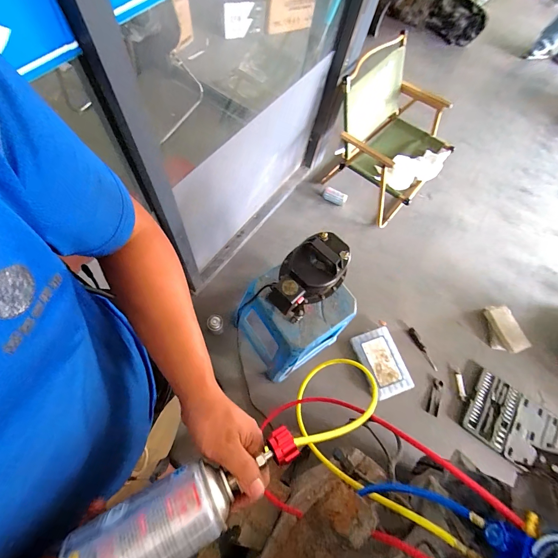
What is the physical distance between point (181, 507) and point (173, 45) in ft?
6.489

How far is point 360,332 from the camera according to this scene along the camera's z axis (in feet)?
4.624

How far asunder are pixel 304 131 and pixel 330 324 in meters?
0.964

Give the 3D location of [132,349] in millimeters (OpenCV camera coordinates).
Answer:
(-187, 89, 370)

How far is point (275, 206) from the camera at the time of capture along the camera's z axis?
1.602 meters

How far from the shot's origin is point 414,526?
24.86 inches

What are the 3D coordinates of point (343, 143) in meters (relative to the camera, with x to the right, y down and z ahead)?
(0.320, -0.686, 1.482)

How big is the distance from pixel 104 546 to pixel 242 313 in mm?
910

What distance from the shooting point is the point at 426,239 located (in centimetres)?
170.2

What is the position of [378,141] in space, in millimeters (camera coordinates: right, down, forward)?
(519, -719, 1544)

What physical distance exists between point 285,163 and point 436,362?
3.906 feet

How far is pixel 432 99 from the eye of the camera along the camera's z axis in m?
1.505

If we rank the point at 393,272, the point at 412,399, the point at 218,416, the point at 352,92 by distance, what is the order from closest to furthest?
the point at 218,416
the point at 352,92
the point at 412,399
the point at 393,272

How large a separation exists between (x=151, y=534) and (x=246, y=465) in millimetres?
90

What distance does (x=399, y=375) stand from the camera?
1359mm

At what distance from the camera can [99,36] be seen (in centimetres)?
36.7

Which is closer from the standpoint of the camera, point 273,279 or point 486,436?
point 273,279

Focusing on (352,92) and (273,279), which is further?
(352,92)

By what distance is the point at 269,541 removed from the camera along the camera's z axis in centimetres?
66.9

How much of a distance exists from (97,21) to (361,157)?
4.099 ft

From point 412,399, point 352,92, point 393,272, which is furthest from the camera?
point 393,272

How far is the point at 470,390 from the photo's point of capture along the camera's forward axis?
1407 millimetres

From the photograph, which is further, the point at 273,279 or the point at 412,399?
the point at 412,399
